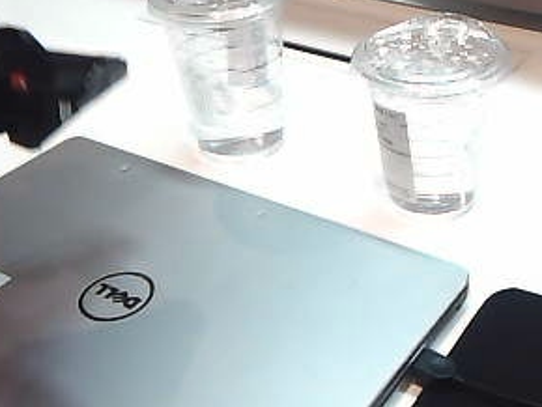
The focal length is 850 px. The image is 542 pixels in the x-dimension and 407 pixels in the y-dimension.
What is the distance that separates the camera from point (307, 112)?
680 mm

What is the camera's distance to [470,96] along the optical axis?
1.579ft

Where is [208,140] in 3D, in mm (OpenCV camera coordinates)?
(-45, -46, 624)

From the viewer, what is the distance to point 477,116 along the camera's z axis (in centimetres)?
50.3

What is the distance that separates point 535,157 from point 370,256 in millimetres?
179

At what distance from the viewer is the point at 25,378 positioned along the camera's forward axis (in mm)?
440

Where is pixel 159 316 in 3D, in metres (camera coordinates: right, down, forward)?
(-0.058, 0.060, 0.466)

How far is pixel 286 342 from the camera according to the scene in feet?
1.436

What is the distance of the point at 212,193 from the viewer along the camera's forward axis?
0.556 m

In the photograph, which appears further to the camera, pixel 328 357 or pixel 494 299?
pixel 494 299

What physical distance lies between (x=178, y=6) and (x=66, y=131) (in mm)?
174

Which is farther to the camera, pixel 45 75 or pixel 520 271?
pixel 520 271

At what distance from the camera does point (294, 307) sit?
45.9 centimetres

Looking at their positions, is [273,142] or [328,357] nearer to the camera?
[328,357]

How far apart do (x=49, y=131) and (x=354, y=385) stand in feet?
0.644

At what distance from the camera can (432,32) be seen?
0.519 m

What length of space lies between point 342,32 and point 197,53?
10.53 inches

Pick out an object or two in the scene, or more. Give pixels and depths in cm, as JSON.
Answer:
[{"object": "cup", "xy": [217, 58], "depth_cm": 57.1}]
